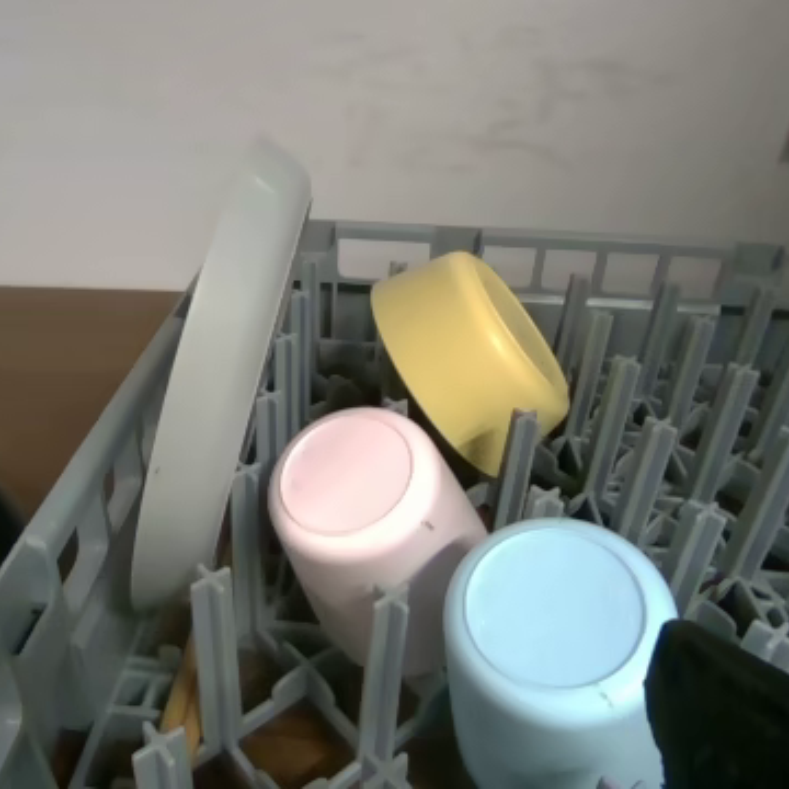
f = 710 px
Q: I'd like to know the width of the plate. Use centimetres.
A: 2.7
Q: which is deeper the bowl or the plate
A: bowl
Q: Which of these is closer to the viewer: the blue cup at (549, 625) or the pink cup at (364, 507)?
A: blue cup
Q: Report the longest visible dimension of the plate. Use centimetres.
A: 15.2
